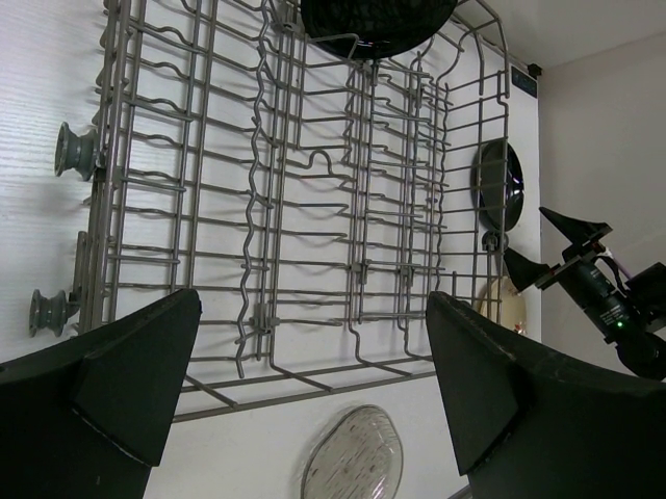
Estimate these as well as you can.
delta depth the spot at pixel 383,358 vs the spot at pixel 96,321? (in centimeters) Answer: My estimate is 27.9cm.
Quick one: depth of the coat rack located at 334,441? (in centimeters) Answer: This image doesn't seem to have a coat rack in it.
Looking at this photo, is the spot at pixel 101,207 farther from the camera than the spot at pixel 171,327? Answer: Yes.
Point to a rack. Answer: 312,208
